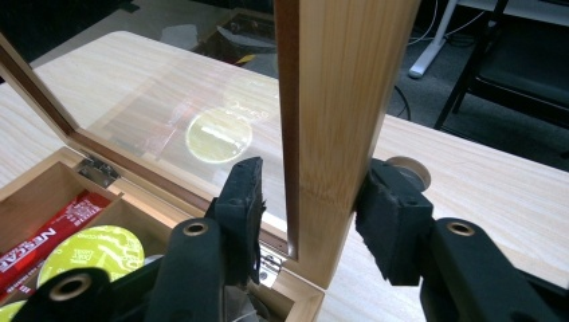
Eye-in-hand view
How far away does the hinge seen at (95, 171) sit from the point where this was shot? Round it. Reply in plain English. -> From where the picture was taken, the hinge seen at (95, 171) is about 22cm away.
